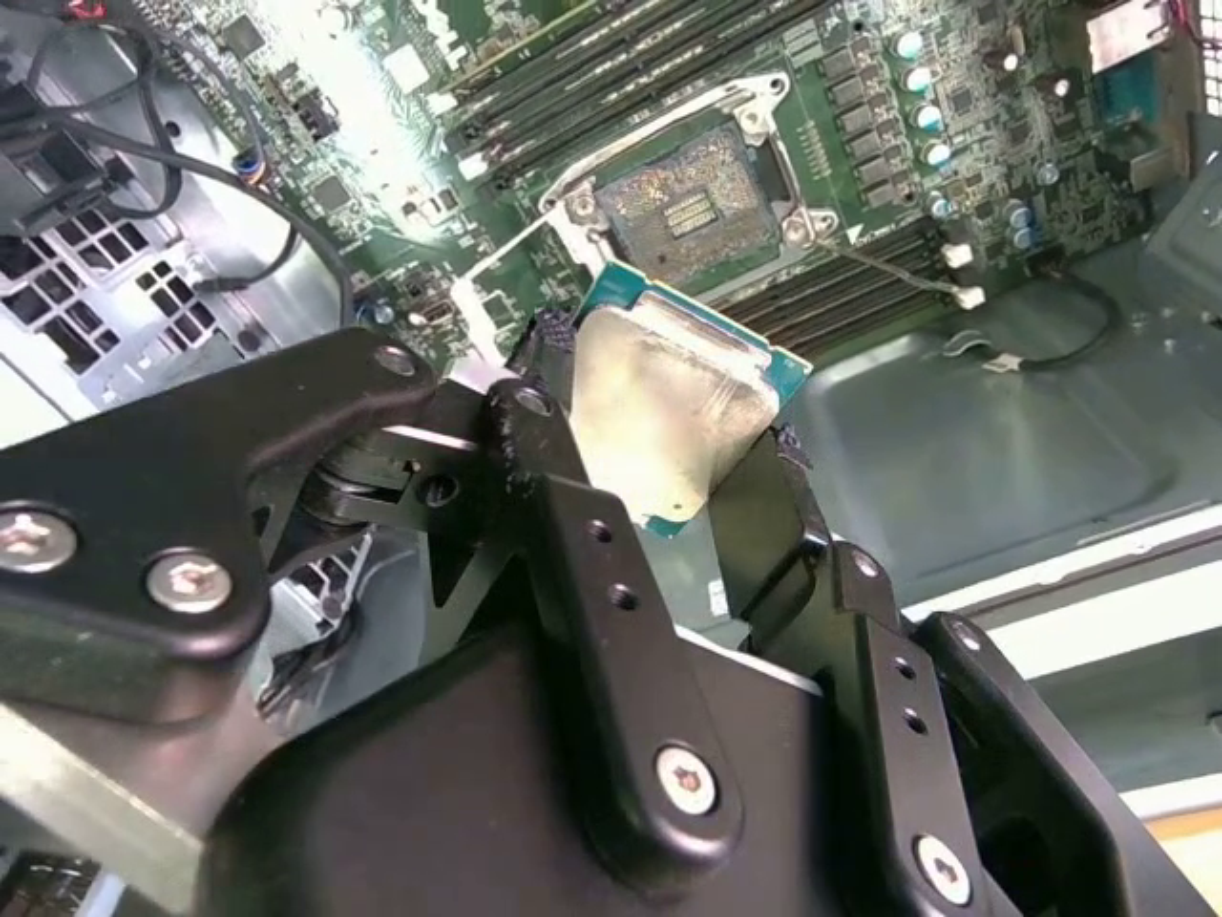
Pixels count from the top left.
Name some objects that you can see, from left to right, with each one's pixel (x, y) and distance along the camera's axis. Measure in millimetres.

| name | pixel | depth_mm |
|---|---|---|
| metal server chassis | [560, 749] | 67 |
| green computer motherboard | [820, 176] | 289 |

